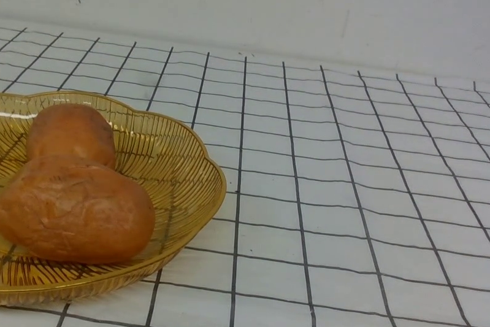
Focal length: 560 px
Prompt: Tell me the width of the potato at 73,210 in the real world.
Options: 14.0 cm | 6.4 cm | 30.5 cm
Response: 6.4 cm

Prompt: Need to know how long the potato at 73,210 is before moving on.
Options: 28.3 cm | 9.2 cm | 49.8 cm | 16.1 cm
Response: 9.2 cm

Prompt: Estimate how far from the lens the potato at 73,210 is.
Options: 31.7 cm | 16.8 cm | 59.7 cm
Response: 31.7 cm

